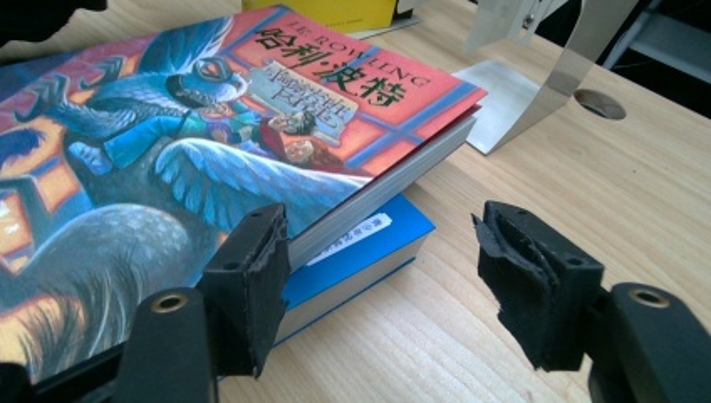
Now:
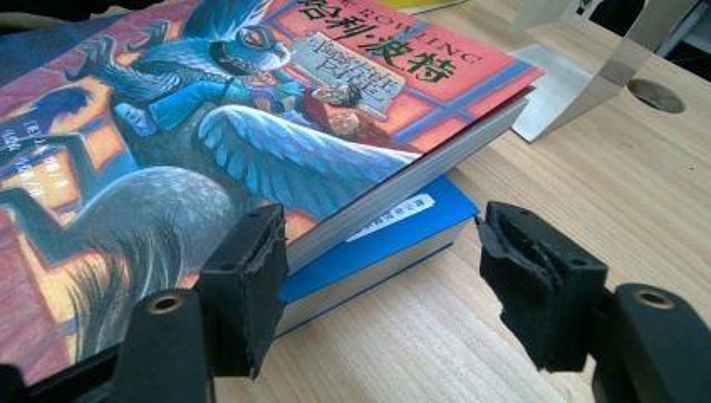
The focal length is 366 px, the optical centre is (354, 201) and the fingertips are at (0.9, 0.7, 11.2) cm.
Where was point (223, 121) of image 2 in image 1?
[180, 155]
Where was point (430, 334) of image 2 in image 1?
[395, 349]
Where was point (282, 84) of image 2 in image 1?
[239, 115]
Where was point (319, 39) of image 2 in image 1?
[275, 68]
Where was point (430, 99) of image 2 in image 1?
[381, 124]
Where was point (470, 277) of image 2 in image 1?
[433, 290]
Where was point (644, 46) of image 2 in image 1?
[585, 56]
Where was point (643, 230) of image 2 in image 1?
[593, 233]
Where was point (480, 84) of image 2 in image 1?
[428, 107]
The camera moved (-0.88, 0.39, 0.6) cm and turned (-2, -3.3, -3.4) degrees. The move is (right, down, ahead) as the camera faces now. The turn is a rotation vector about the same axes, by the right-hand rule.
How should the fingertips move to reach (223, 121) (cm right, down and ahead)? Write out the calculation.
Match in image 1: (180, 155)
Lens distortion: small
With the camera's turn undone = (180, 155) rotated by (2, 3.3, 3.4) degrees = (208, 134)
Shift in x = 208 - 223 = -15 px
Pixels from centre = 208 - 354 = -146 px
Depth = (focal length * move right - pixels from centre * move ahead) / shift = (366 * (-0.88) - (-146) * 0.6) / (-15) = (-322.08 - (-87.6)) / (-15) = -234.48 / (-15) = 15.6 cm
Right of the camera = (x - centre x) * depth / focal length = (223 - 354) * 15.6 / 366 = -5.6 cm
Down from the camera = (y - centre y) * depth / focal length = (121 - 201) * 15.6 / 366 = -3.4 cm
From the fingertips = (right, down, depth) - fingertips = (-5.6, -3.4, 15.6) - (0.9, 0.7, 11.2) = (-6.5, -4.1, 4.4) cm
Would closing now pinch that exact spot? no
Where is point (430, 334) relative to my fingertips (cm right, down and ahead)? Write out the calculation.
Match in image 1: (395, 349)
Lens distortion: small
With the camera's turn undone = (395, 349) rotated by (2, 3.3, 3.4) degrees = (407, 338)
Shift in x = 407 - 430 = -23 px
Pixels from centre = 407 - 354 = 53 px
Depth = (focal length * move right - pixels from centre * move ahead) / shift = (366 * (-0.88) - 53 * 0.6) / (-23) = (-322.08 - 31.8) / (-23) = -353.88 / (-23) = 15.4 cm
Right of the camera = (x - centre x) * depth / focal length = (430 - 354) * 15.4 / 366 = 3.2 cm
Down from the camera = (y - centre y) * depth / focal length = (334 - 201) * 15.4 / 366 = 5.6 cm
From the fingertips = (right, down, depth) - fingertips = (3.2, 5.6, 15.4) - (0.9, 0.7, 11.2) = (2.3, 4.9, 4.2) cm
Would closing now pinch that exact spot? no
